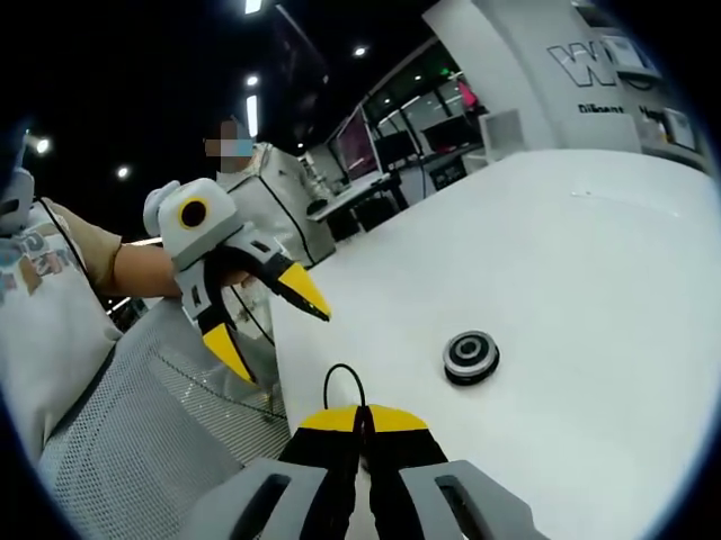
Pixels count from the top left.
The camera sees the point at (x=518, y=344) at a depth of 15.8 centimeters.
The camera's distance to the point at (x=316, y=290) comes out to 16.2 centimeters.
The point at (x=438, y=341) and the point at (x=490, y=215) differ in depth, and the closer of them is the point at (x=438, y=341).
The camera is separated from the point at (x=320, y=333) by 31.4 centimeters.
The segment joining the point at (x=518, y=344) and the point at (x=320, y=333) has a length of 24.1 centimeters.
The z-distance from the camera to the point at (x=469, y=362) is 15.1 centimeters.
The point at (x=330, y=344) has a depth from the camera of 28.1 centimeters.
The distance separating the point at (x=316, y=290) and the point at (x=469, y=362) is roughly 12.0 centimeters.
